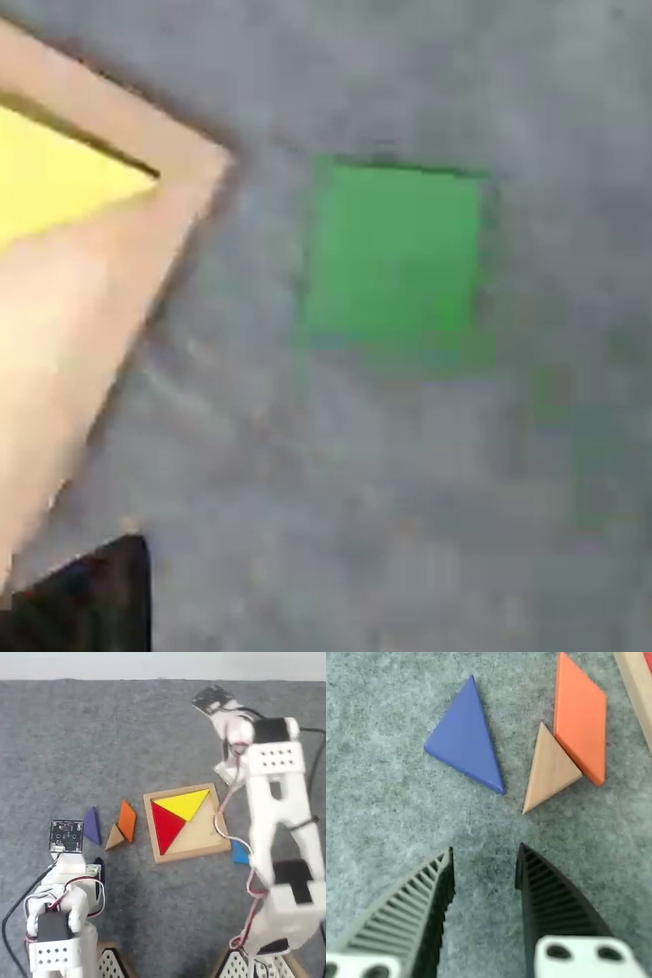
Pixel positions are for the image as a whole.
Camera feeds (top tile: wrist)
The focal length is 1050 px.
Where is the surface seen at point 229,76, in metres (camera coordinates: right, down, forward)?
(-0.020, -0.052, 0.225)

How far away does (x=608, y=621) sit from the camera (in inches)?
10.67

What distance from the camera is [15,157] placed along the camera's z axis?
0.21 m

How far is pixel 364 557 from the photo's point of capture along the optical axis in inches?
9.94

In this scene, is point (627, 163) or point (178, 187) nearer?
point (178, 187)

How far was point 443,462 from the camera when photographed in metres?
0.25

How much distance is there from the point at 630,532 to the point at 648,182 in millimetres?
84

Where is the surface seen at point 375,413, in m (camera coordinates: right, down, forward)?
(0.011, 0.020, 0.246)

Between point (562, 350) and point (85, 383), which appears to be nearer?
point (85, 383)

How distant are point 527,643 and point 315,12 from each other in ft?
0.52

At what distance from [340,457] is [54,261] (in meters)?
0.08

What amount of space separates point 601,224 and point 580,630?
0.10 meters

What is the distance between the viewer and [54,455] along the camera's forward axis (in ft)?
0.73

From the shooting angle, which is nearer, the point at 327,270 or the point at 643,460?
the point at 327,270

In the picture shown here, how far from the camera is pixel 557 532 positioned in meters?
0.26

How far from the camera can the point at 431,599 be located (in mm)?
259

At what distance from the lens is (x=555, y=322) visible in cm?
25.3
